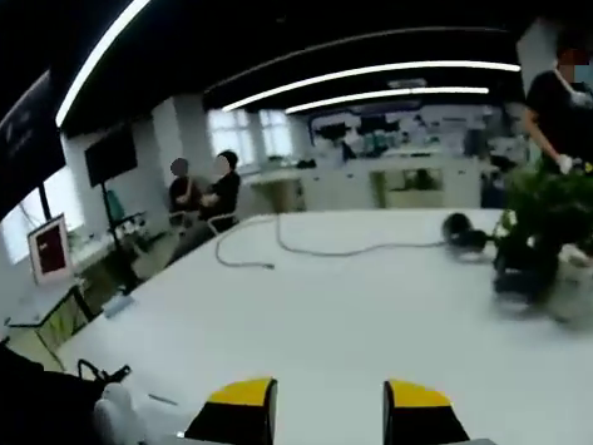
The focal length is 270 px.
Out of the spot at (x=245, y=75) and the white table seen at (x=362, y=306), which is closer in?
The white table seen at (x=362, y=306).
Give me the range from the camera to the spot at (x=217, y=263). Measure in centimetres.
87.7 centimetres.
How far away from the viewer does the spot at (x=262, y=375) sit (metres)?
0.374 metres.
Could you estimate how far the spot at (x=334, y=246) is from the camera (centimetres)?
83.7 centimetres.
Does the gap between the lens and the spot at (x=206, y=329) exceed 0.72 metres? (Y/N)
N.
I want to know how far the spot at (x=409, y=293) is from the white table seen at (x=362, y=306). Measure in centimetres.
10.6 centimetres.
